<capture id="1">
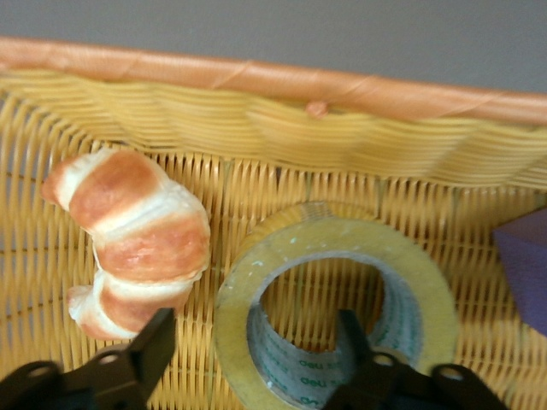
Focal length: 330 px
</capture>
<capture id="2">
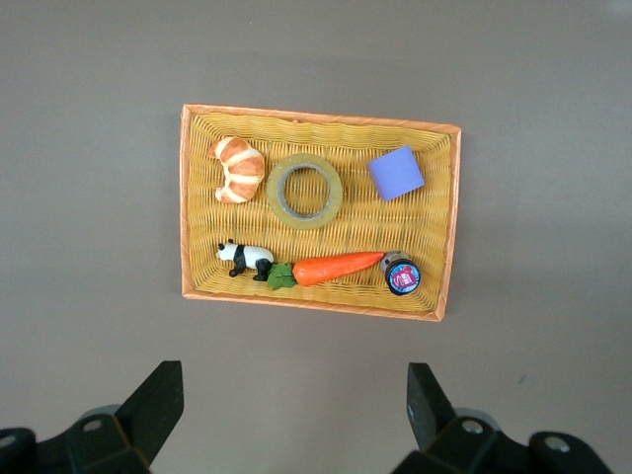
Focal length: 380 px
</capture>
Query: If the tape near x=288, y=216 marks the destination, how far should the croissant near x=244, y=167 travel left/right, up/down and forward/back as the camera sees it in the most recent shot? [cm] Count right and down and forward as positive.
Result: [6.4, 7.1, 1.4]
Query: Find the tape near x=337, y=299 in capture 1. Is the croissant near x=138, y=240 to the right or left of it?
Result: left
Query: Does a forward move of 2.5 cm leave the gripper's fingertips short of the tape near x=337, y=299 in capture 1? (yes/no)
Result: yes
